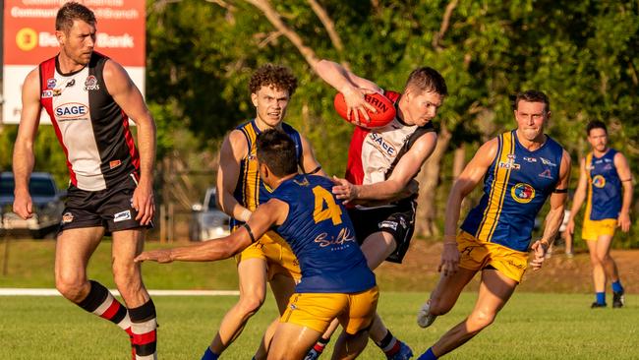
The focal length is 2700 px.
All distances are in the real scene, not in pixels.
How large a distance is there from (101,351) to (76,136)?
514 cm

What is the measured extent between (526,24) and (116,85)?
42009mm

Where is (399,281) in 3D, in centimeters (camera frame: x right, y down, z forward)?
(160, 203, 5394)

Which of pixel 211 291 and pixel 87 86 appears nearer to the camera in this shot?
pixel 87 86

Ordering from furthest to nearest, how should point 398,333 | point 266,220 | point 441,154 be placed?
point 441,154 > point 398,333 > point 266,220

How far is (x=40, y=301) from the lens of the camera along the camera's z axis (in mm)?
41281

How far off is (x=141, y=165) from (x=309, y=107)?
4476 centimetres

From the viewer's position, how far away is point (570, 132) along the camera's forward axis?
5894 centimetres

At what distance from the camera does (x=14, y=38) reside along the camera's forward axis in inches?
2036

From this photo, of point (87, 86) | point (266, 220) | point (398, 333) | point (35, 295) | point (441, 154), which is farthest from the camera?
point (441, 154)

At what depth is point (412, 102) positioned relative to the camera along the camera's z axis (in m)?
19.1

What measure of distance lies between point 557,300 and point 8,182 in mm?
32843

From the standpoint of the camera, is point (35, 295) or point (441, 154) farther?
point (441, 154)

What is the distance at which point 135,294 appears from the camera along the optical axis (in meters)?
18.7

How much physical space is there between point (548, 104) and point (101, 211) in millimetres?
3450

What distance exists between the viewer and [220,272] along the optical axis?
55656mm

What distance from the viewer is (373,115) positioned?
1872 cm

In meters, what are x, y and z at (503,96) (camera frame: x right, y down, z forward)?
(4.21, -1.90, 61.56)

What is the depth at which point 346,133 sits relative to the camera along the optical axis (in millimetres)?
79375

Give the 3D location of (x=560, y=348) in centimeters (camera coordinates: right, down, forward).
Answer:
(213, 149, 2384)

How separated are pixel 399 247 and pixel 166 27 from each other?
56.9 m

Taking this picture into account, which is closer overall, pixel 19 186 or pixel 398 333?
pixel 19 186

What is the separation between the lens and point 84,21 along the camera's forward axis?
60.2 ft
